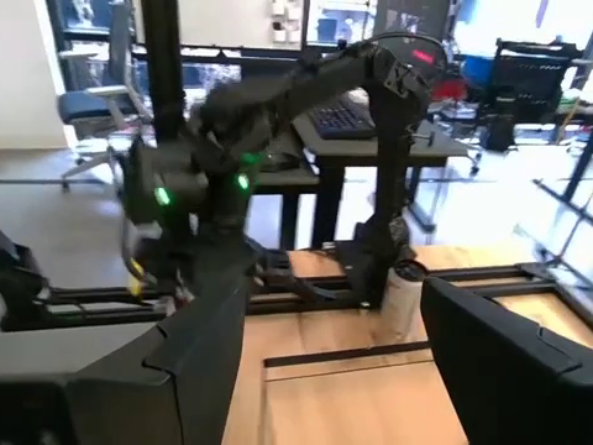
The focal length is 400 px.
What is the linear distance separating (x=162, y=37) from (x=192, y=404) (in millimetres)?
486

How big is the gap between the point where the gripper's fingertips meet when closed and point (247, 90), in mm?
320

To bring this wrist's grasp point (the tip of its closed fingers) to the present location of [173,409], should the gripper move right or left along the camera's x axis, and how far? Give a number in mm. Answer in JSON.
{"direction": "left", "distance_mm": 31}

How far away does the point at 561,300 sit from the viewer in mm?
795

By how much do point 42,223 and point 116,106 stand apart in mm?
951

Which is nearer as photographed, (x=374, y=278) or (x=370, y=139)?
(x=374, y=278)

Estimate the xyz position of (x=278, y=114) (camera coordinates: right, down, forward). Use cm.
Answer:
(-1.7, -10.6, 39.5)

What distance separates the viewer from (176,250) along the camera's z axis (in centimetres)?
42.2

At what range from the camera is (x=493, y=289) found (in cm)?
79.7

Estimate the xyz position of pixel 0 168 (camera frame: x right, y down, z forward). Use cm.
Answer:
(-218.5, -39.8, 298.3)

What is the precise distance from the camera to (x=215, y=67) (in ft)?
10.09

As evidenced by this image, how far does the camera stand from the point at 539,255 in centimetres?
253.1

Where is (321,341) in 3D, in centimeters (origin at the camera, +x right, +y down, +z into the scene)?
(4.3, 19.8, 66.6)

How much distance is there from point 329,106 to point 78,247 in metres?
1.69

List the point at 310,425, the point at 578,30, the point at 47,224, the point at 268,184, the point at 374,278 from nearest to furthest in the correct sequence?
the point at 310,425
the point at 374,278
the point at 268,184
the point at 47,224
the point at 578,30

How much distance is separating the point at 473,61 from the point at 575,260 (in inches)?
56.58

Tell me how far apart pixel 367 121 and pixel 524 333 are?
1.14 metres

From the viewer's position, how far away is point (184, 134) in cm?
40.2

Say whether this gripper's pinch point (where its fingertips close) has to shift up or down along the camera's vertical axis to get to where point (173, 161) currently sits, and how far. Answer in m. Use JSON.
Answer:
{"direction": "up", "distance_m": 0.074}

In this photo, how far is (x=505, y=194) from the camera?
128.72 inches

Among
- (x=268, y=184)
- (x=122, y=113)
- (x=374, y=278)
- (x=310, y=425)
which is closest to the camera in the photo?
(x=310, y=425)

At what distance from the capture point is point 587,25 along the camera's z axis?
3836mm

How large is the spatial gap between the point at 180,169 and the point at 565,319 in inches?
30.12

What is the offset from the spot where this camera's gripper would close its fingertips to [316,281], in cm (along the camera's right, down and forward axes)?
(2.7, 9.5, 66.8)

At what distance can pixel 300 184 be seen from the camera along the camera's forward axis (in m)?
1.06

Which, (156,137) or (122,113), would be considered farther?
(122,113)

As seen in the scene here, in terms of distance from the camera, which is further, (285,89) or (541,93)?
(541,93)
